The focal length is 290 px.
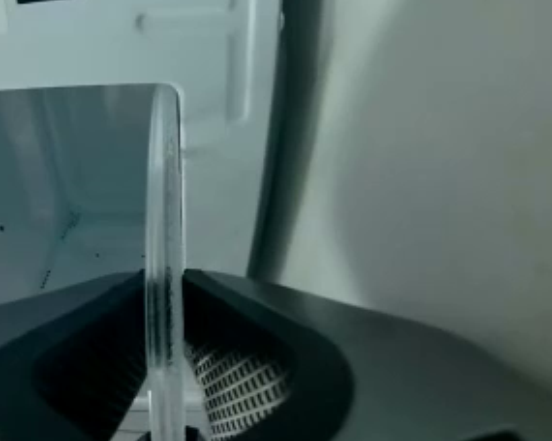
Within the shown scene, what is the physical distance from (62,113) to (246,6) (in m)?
0.34

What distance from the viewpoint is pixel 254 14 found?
66mm

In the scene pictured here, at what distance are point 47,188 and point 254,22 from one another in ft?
1.23

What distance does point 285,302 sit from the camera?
95mm

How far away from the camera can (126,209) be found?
0.40m

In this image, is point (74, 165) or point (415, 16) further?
point (74, 165)

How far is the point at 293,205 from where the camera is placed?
130mm

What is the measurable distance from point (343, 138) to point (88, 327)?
3.60 inches

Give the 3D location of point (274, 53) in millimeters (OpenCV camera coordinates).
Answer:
(2, -46, 75)

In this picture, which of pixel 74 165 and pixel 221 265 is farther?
pixel 74 165

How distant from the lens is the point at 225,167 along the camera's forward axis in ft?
0.31

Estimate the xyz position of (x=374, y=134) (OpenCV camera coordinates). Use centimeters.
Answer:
(2.7, -2.1, 7.8)

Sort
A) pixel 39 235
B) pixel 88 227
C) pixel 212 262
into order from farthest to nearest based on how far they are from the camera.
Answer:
pixel 88 227 → pixel 39 235 → pixel 212 262

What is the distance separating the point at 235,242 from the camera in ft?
0.39

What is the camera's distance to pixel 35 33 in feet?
0.16

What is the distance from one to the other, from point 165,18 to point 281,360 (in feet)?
0.30

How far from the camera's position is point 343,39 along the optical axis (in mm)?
79

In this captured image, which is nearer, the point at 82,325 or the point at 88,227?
the point at 82,325

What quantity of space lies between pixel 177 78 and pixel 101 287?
0.07 metres

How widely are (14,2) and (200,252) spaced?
10.9 centimetres

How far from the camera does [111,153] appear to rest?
0.34 metres

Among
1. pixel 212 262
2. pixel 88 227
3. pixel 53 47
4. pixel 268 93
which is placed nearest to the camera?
pixel 53 47

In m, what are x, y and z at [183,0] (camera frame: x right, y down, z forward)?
(-0.020, -0.055, 0.057)
